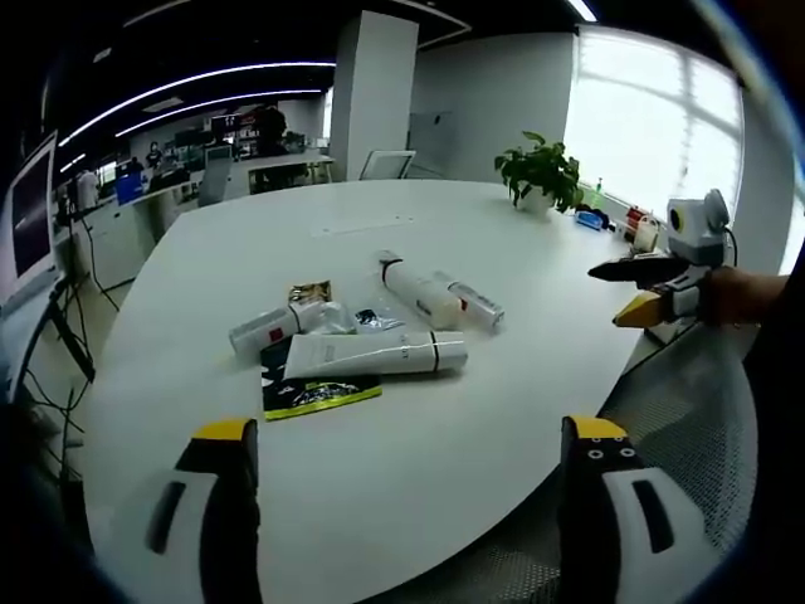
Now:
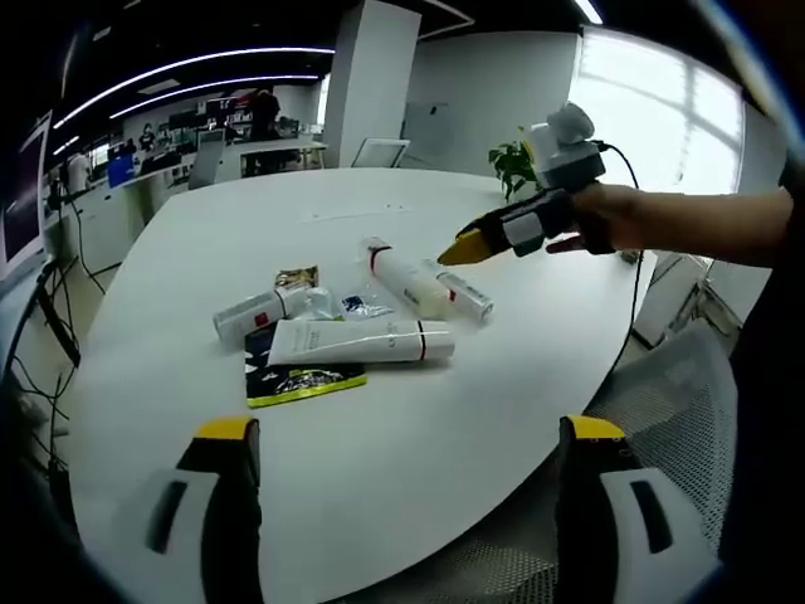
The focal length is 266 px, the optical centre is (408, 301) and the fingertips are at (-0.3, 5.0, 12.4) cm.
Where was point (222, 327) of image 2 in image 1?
[237, 343]
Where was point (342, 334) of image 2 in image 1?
[356, 346]
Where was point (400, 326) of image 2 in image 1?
[413, 338]
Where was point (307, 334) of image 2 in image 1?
[322, 347]
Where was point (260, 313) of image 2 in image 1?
[275, 329]
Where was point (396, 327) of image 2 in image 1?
[409, 339]
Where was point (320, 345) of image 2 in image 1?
[335, 358]
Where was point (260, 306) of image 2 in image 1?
[275, 321]
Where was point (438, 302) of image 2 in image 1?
[450, 312]
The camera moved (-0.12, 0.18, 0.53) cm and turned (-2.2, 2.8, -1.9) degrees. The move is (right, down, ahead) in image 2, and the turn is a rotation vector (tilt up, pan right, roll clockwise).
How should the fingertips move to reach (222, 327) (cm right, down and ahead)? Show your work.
Same point in image 1: (237, 343)
Lens distortion: too large to triangulate
Estimated depth ≈ 22.8 cm
Right of the camera ≈ -19.5 cm
Down from the camera ≈ 2.8 cm
Offset = (right, down, depth) - fingertips = (-19.5, 2.8, 22.8) - (-0.3, 5.0, 12.4) = (-19.2, -2.2, 10.4) cm
Between the fingers? no
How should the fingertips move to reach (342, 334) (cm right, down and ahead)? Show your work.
Same point in image 1: (356, 346)
Lens distortion: small
Without the rotation = (356, 346) rotated by (2.2, -2.8, 1.9) degrees = (341, 334)
Shift in x = 341 - 342 = -1 px, too small to triangulate
Estimated depth ≈ 26.2 cm
Right of the camera = (x - centre x) * depth / focal length = (342 - 408) * 26.2 / 266 = -6.5 cm
Down from the camera = (y - centre y) * depth / focal length = (334 - 301) * 26.2 / 266 = 3.3 cm
Offset = (right, down, depth) - fingertips = (-6.5, 3.3, 26.2) - (-0.3, 5.0, 12.4) = (-6.2, -1.7, 13.8) cm
Between the fingers? no
